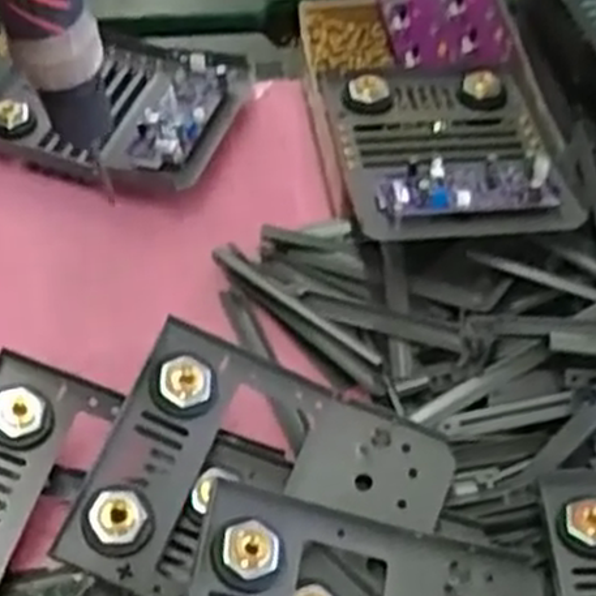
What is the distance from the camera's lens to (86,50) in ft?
1.53

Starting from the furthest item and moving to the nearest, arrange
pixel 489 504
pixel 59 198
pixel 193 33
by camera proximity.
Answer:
pixel 193 33 → pixel 59 198 → pixel 489 504

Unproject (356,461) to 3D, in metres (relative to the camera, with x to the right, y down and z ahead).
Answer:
(0.034, 0.095, 0.556)

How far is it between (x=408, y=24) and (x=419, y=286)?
24.6cm

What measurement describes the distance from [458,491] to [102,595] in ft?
0.70

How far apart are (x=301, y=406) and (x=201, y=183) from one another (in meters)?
0.23

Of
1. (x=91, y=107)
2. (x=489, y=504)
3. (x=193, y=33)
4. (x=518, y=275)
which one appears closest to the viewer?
(x=91, y=107)

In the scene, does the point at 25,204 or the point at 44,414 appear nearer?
the point at 44,414

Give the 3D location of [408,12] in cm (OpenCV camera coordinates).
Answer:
(8.8, -22.5, 78.7)

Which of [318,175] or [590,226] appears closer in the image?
[590,226]

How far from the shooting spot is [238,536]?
0.48 metres

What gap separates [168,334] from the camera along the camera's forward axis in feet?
1.84

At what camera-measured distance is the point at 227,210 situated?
2.338 ft

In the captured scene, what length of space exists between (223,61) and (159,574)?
1.398 feet

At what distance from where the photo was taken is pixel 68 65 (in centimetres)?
46.5

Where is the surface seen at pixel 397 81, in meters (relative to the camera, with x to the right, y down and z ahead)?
(0.076, -0.164, 0.751)

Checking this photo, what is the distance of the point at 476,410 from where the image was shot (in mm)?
593

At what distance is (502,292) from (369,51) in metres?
0.27

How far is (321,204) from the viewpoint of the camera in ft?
2.42

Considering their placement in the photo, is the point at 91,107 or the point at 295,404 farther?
the point at 295,404

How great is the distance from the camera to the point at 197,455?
1.802 ft

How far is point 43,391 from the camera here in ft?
1.90

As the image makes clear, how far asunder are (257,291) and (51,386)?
16.3cm
